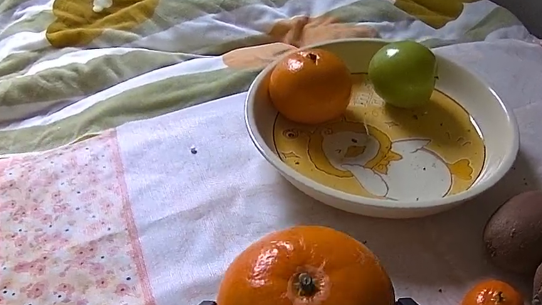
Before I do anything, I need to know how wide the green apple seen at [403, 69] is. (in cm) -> about 5.3 centimeters
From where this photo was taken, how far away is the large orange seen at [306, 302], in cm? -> about 12.7 centimeters
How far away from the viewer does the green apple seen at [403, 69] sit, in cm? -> about 34.2 centimeters
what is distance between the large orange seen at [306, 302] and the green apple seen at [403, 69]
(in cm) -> about 26.2 centimeters
